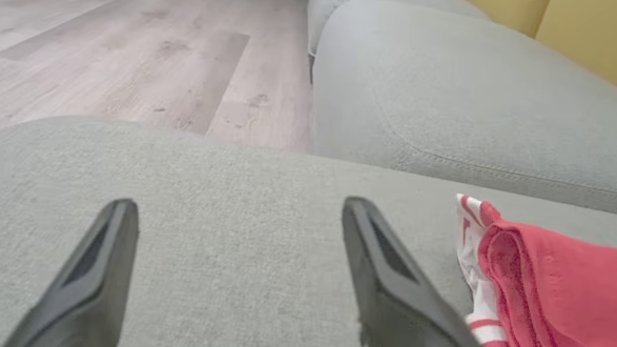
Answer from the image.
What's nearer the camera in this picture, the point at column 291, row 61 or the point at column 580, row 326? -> The point at column 580, row 326
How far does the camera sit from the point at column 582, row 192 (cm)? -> 61.5 cm
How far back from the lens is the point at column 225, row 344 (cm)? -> 22.2 cm
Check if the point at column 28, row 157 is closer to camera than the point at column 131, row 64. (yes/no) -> Yes
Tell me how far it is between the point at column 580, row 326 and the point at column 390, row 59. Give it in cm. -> 71.8 cm
